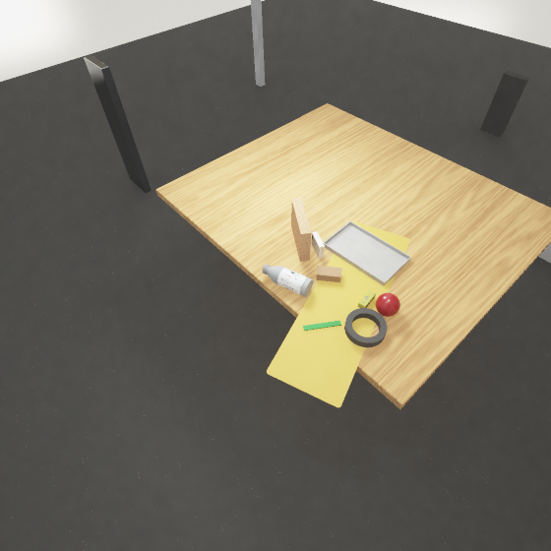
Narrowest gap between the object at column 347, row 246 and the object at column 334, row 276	48mm
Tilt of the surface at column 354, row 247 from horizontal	0 deg
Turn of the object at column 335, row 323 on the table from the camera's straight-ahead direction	83 deg
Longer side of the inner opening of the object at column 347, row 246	234mm
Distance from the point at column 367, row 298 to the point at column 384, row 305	69mm
